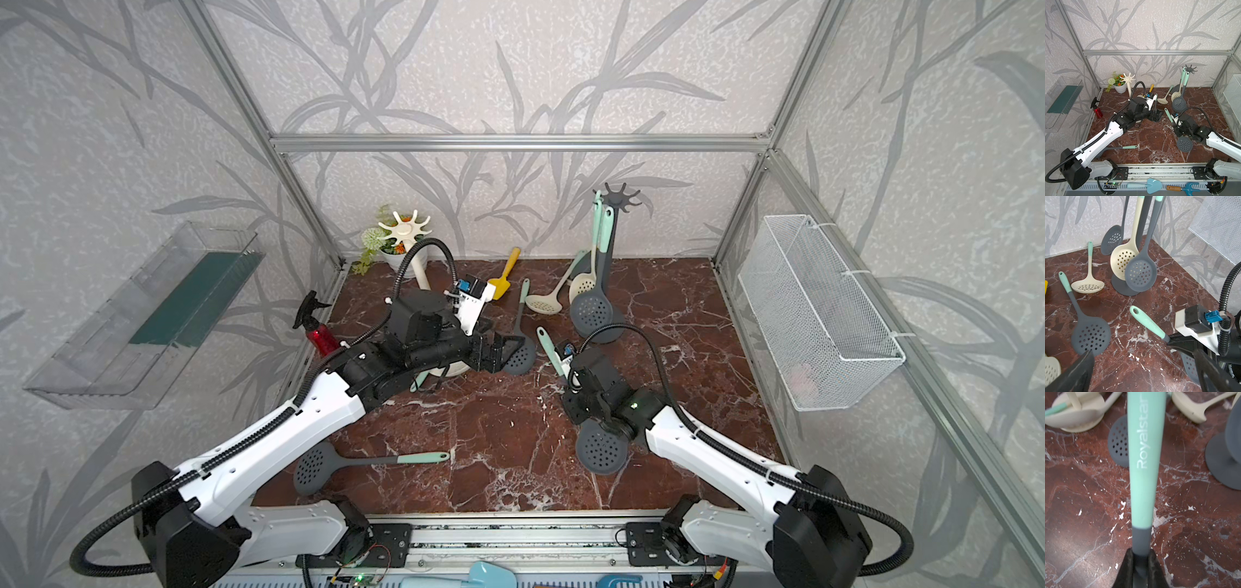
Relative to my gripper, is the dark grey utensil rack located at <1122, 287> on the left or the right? left
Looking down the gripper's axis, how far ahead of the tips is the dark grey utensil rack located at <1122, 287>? about 35.6 cm
